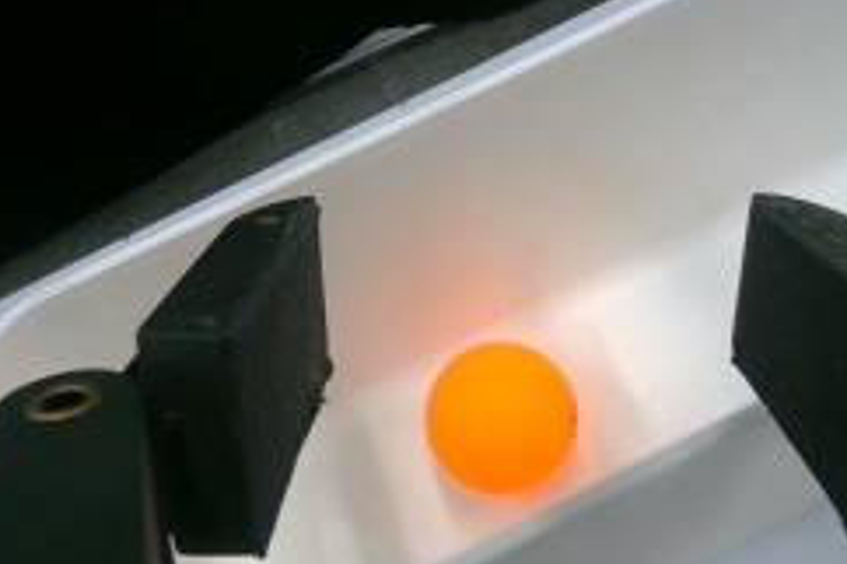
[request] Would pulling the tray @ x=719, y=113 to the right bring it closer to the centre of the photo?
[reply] No.
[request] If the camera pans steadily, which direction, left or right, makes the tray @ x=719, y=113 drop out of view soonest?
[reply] Left.
